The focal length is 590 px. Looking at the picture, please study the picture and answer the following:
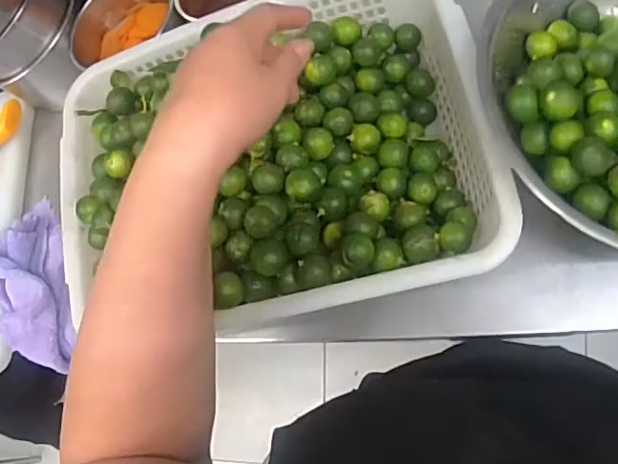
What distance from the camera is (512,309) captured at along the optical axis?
1.503 ft

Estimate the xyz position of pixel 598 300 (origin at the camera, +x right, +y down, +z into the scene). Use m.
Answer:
(0.234, 0.052, 0.435)

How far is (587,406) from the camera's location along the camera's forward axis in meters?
0.24

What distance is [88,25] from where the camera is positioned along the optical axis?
58.1 centimetres

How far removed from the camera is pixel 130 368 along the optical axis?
1.015ft

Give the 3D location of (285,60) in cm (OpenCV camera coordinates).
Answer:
(-1.4, -10.4, 34.9)

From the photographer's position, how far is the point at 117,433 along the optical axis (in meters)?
0.32

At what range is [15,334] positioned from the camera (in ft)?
1.87

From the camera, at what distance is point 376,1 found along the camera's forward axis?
18.76 inches

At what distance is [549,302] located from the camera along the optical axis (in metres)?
0.45

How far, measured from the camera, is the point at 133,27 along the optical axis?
0.58m
